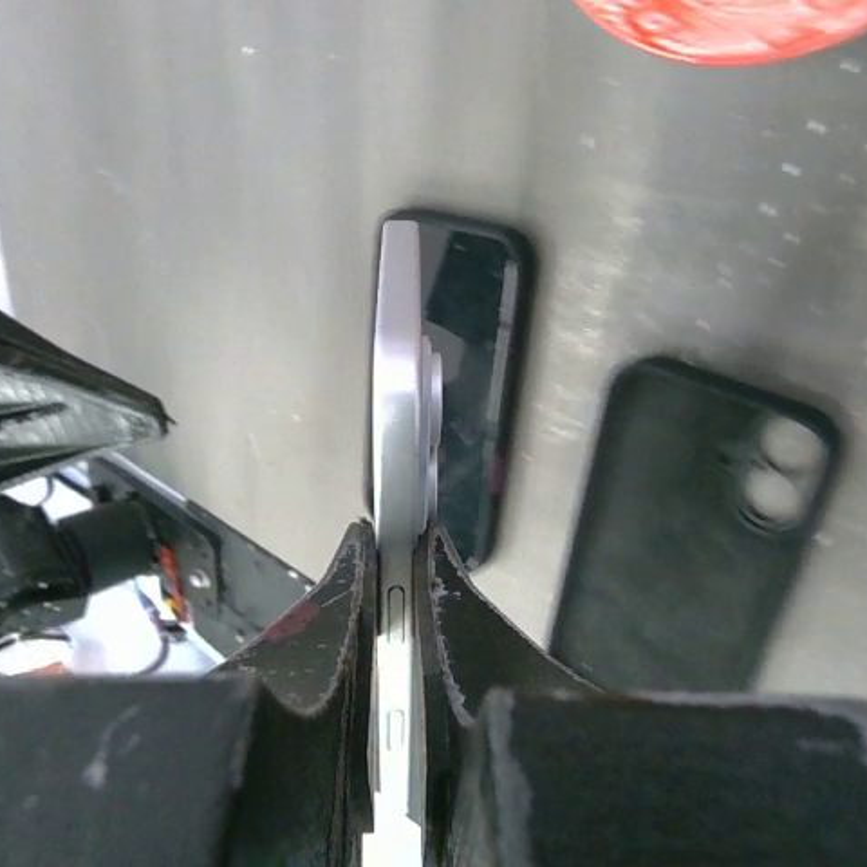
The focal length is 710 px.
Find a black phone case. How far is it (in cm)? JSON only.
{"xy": [676, 587], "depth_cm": 25.6}
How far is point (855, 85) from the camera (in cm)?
18.2
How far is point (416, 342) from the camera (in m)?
0.115
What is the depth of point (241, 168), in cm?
36.9
